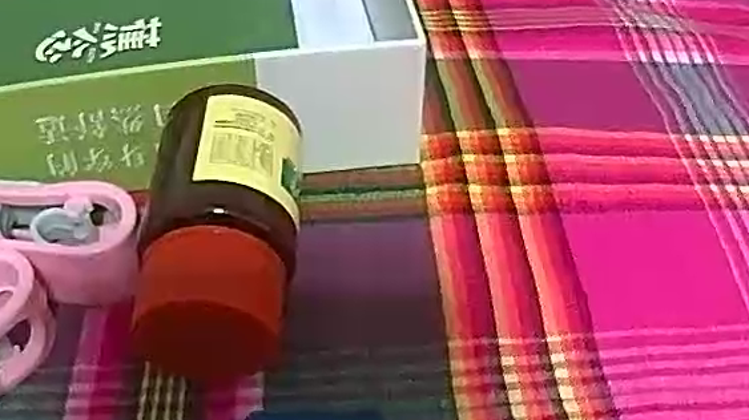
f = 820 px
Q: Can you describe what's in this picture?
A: A dark brown bottle lies on a colourful checked cloth, with a green and white box behind it and a pink plastic object to its left.
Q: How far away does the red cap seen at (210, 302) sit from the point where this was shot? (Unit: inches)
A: 5 in.
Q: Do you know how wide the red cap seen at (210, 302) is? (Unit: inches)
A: 1 in.
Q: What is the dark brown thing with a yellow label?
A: A bottle
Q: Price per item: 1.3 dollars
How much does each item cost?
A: Each item costs 1.3 dollars.
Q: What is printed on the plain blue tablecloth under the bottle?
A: The cloth isn't plain blue; it has a colourful plaid pattern with a lot of bright pink.
